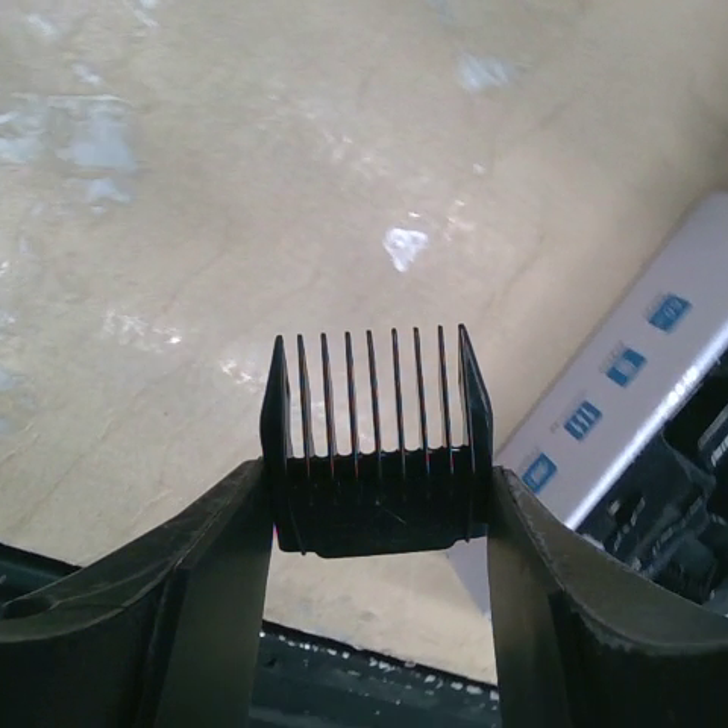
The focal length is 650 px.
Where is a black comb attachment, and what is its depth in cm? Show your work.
Position in the image: (367, 501)
Edges: (263, 450), (492, 435)
Size in the image = √((492 - 263)² + (450 - 435)²) = 229 px
Real size ≈ 4.8 cm
Depth = focal length · real size / size in the image = 650 · 4.8 / 229 = 13.6 cm
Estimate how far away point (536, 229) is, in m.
0.272
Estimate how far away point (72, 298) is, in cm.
22.0
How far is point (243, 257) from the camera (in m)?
0.235
